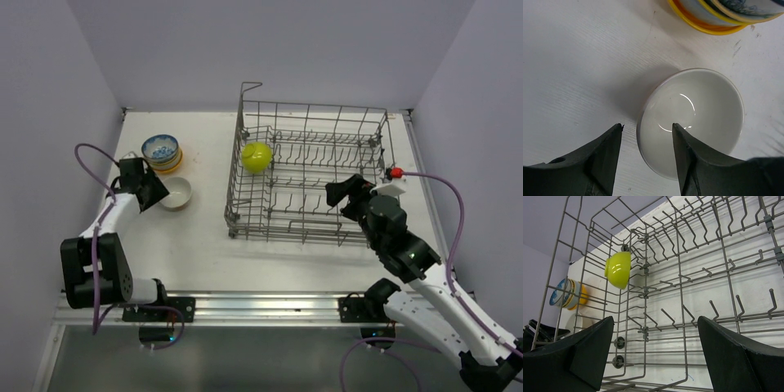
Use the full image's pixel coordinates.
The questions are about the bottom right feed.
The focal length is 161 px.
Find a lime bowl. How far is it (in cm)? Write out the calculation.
Position in the image: (618, 269)
Opposite edges: (615, 287), (620, 251)
Apparent size = √((620 - 615)² + (287 - 251)²) = 36 px
Real size ≈ 9.8 cm
Distance = focal length × real size / apparent size = 161 × 9.8 / 36 = 43.8 cm
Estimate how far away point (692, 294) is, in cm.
39.2
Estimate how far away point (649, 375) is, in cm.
39.8
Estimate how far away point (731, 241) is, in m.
0.369
